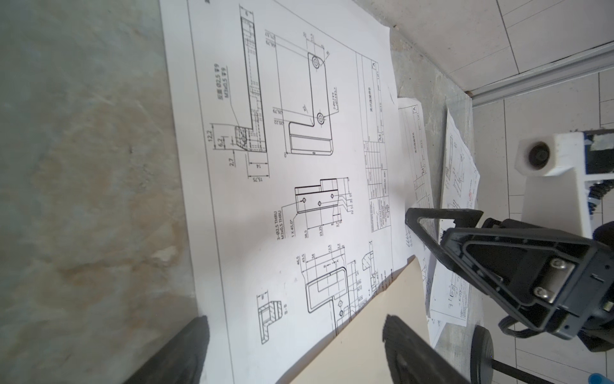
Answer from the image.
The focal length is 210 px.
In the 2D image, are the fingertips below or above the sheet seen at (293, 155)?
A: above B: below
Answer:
B
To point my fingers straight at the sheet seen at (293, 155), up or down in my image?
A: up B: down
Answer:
A
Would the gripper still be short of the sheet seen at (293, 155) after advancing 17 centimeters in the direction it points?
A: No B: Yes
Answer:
A
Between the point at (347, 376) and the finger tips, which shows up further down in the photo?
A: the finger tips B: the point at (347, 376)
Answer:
B
